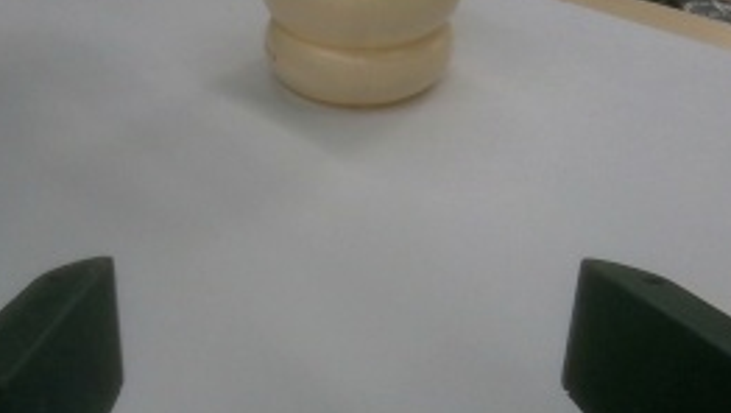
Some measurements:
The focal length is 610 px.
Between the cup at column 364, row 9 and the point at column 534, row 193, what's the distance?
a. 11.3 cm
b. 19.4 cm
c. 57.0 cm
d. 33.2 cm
a

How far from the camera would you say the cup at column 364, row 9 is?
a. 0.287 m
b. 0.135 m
a

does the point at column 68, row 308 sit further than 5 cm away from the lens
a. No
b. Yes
b

